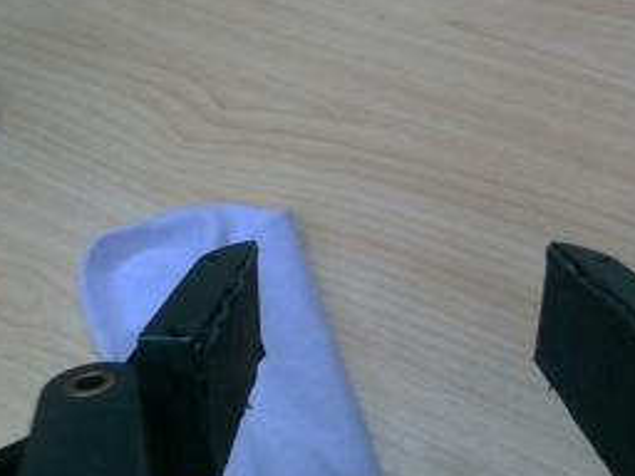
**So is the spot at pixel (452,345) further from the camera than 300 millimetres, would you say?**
nope

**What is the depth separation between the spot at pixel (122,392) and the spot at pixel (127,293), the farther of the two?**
127 millimetres

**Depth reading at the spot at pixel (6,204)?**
234 millimetres

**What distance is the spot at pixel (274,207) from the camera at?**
216 millimetres

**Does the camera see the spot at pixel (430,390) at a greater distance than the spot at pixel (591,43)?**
nope

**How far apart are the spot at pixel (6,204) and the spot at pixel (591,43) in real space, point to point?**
277 millimetres

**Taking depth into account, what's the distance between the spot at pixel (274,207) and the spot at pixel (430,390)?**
94 millimetres

